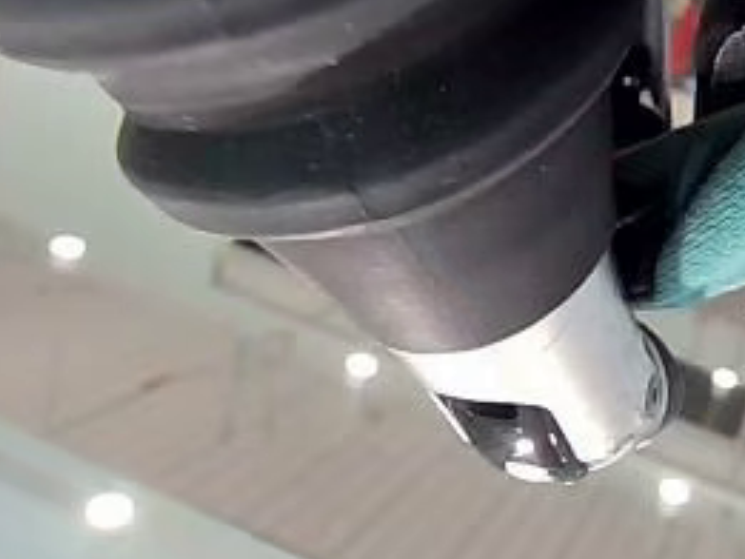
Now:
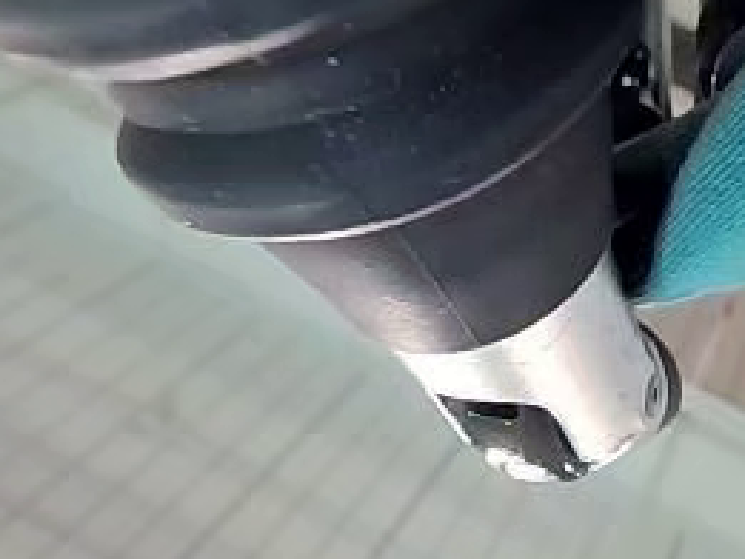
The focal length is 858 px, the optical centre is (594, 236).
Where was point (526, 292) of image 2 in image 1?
on the gripper
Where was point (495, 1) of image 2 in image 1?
on the gripper
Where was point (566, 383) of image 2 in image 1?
on the gripper
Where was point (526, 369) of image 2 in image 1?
on the gripper
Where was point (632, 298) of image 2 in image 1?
on the gripper
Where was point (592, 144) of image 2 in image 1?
on the gripper
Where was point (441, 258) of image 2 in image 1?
on the gripper
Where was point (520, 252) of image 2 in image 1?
on the gripper
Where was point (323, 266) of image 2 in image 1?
on the gripper
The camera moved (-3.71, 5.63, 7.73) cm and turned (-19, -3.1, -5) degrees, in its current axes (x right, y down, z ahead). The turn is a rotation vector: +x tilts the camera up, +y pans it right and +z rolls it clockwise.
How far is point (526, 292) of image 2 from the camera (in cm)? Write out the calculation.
In image 1: it moves with the camera, so can't triangulate
Depth by eye ≈ 7.2 cm
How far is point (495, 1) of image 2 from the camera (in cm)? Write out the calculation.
In image 1: it moves with the camera, so can't triangulate
Depth by eye ≈ 5.5 cm
